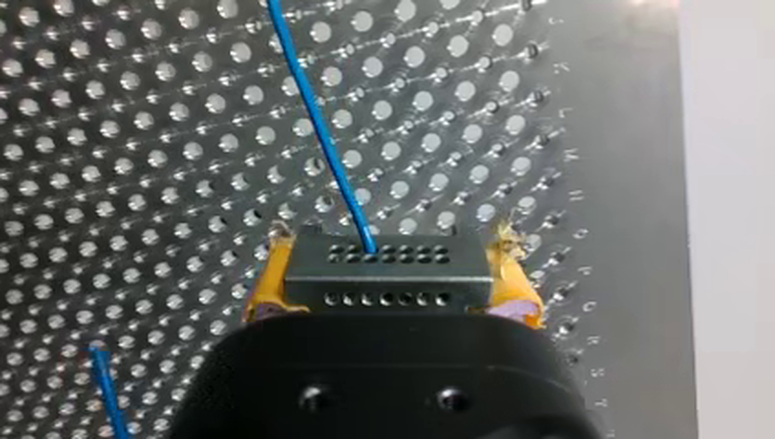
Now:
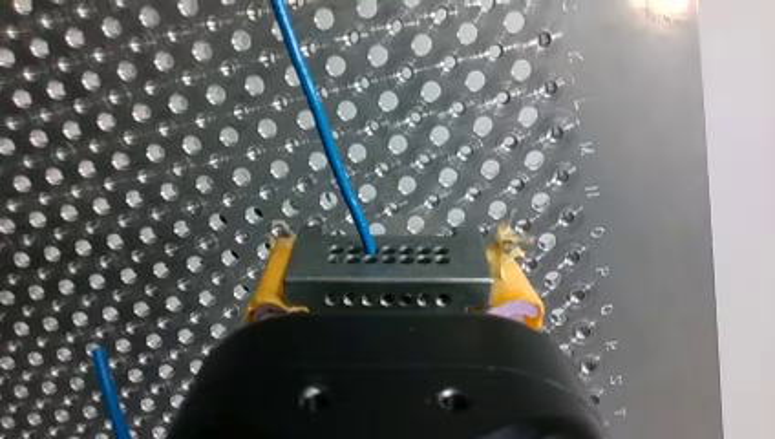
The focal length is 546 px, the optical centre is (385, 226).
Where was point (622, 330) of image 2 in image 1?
[603, 326]
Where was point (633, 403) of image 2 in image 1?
[615, 395]
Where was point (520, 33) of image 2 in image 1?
[508, 46]
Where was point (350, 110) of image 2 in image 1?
[345, 119]
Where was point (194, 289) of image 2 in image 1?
[195, 288]
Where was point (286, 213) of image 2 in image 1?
[283, 216]
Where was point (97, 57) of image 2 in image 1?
[102, 67]
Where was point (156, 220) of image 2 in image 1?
[158, 222]
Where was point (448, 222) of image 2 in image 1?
[439, 224]
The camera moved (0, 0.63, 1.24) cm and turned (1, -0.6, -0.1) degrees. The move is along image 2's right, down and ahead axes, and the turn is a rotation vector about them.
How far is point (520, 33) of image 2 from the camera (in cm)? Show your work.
In image 1: (508, 46)
Lens distortion: small
With the camera's turn undone = (508, 46) rotated by (-1, 0.6, 0.1) degrees = (514, 56)
Disparity in y = 56 − 33 = 23 px
Pixels from centre = 56 − 226 = -170 px
Depth = (focal length × move down − pixels from centre × move ahead) / disparity = (546 × 0.63 − (-170) × 1.24) / 23 = (343.98 − (-210.8)) / 23 = 554.78 / 23 = 24.1 cm
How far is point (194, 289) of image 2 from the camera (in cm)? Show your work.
In image 1: (195, 288)
Lens distortion: small
With the camera's turn undone = (195, 288) rotated by (-1, 0.6, 0.1) degrees = (201, 297)
Disparity in y = 297 − 289 = 8 px, too small to triangulate
Depth by eye ≈ 29.7 cm
